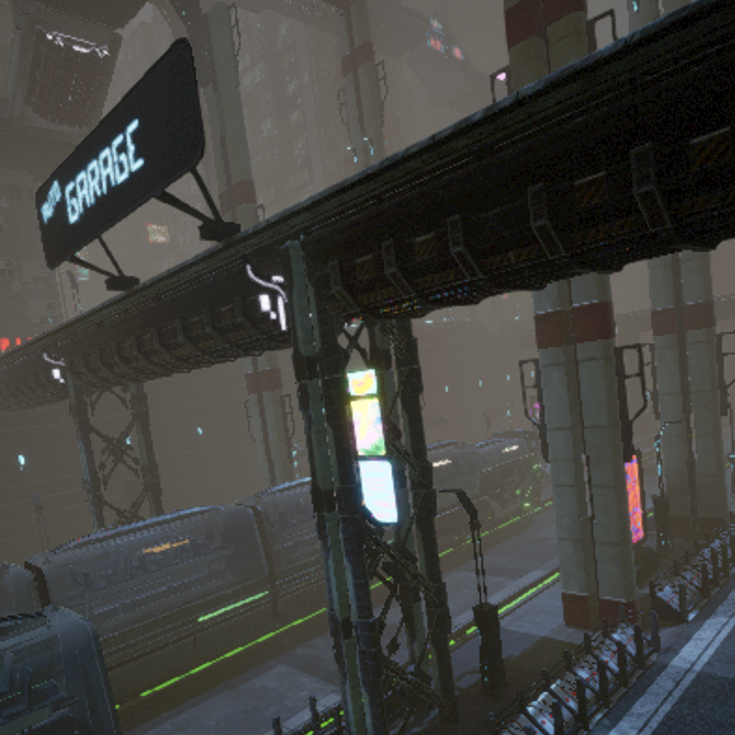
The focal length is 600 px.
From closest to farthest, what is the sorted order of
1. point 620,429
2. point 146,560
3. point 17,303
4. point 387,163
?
point 387,163 < point 620,429 < point 146,560 < point 17,303

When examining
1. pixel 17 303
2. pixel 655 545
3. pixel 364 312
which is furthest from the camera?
pixel 17 303

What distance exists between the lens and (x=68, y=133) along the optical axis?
1438 inches

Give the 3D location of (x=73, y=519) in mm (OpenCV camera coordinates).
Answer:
(-17645, 9121, 32880)

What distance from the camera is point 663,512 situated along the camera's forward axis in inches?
1007

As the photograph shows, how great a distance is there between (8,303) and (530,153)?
1662 inches

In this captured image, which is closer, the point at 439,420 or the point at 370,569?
the point at 370,569

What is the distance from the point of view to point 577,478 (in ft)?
64.0

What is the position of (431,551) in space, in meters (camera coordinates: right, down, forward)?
(1.52, 4.58, 14.47)

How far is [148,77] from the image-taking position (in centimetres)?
1135

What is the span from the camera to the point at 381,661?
12510 millimetres

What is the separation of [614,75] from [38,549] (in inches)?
1365

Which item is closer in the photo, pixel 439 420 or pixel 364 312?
pixel 364 312

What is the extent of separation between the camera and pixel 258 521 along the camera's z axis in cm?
2242

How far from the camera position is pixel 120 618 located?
17386 mm

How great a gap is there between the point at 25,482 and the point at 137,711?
61.9ft

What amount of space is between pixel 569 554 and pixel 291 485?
10948 millimetres

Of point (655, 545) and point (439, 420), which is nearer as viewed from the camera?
point (655, 545)

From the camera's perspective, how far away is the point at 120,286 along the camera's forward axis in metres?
15.1

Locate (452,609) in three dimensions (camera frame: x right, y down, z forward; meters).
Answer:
(3.52, 10.34, 24.76)

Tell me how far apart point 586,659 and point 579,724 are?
2.35 m

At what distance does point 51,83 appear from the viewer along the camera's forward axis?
105 ft

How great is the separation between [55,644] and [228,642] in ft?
20.5
